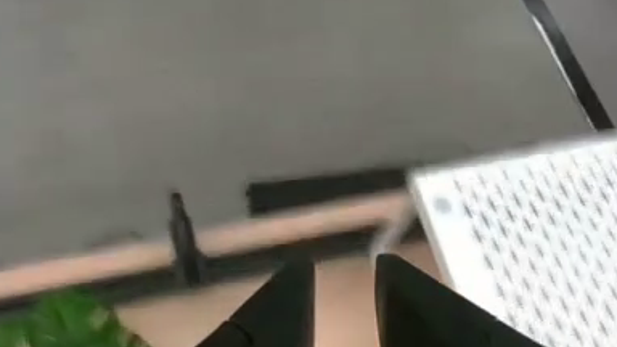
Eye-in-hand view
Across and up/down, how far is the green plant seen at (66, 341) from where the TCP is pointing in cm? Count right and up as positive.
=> -13.4, -11.2
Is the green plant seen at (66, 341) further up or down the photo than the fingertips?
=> down
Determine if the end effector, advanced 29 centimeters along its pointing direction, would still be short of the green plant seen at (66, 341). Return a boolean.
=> false
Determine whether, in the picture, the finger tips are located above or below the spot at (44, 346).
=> above
